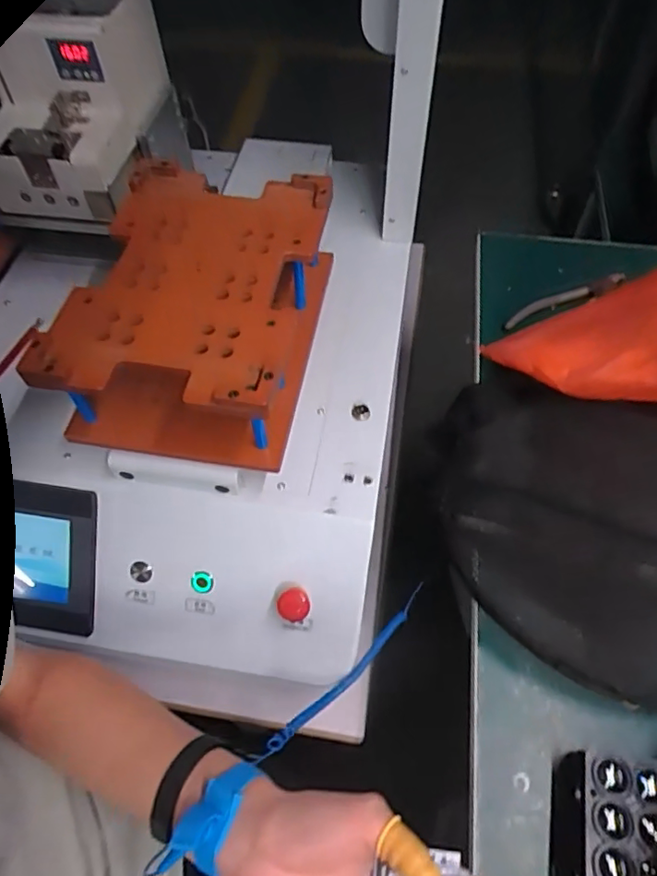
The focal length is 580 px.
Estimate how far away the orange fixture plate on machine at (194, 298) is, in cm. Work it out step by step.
Endpoints: (19, 361), (308, 359)
Real size ≈ 26.3 cm
Size in pixels = sqrt((308 - 19)^2 + (361 - 359)^2) = 289 px
Distance = focal length * real size / size in pixels = 580 * 26.3 / 289 = 52.8 cm
